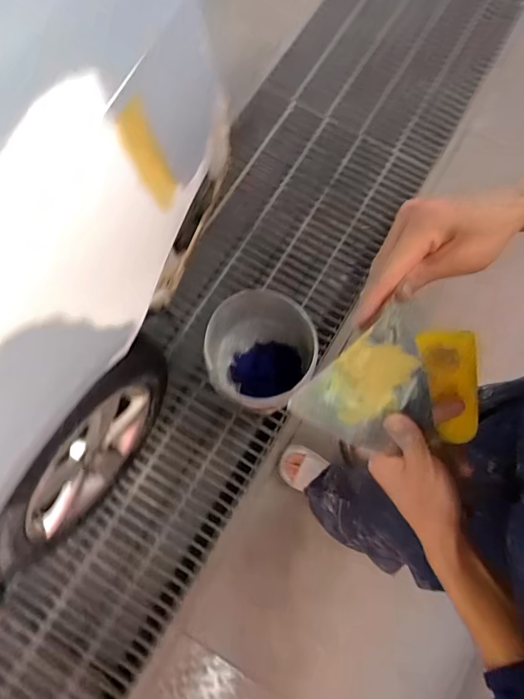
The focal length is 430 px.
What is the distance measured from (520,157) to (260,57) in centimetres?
124.7

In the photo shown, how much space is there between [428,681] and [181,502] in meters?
0.78

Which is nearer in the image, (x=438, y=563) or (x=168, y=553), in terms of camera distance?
(x=438, y=563)

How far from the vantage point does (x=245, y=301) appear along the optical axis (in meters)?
1.15

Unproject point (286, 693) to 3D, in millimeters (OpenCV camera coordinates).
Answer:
(63, 866, 1089)

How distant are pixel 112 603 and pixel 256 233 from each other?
1.22 metres

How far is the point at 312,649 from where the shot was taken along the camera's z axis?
3.697 ft

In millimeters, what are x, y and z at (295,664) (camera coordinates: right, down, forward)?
(86, 802, 1100)

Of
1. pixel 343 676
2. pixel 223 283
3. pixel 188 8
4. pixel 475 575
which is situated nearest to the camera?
pixel 475 575

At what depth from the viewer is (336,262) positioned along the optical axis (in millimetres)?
1477

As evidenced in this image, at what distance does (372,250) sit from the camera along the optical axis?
150.2 cm

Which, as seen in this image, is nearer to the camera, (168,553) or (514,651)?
(514,651)

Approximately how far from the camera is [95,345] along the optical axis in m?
0.70

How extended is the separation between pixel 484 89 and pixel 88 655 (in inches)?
99.10

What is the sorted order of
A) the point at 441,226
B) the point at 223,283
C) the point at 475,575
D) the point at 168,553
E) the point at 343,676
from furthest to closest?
the point at 223,283
the point at 168,553
the point at 343,676
the point at 475,575
the point at 441,226

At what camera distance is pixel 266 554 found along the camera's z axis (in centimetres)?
125.1

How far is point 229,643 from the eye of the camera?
1.12m

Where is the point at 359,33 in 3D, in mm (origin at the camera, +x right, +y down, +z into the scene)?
(405, -1315, 1799)

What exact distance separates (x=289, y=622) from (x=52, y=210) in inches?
45.17

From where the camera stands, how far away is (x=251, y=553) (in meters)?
1.25

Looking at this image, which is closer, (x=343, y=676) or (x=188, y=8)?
(x=188, y=8)

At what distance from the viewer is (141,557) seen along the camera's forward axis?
49.75 inches

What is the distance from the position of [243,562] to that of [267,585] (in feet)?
0.29
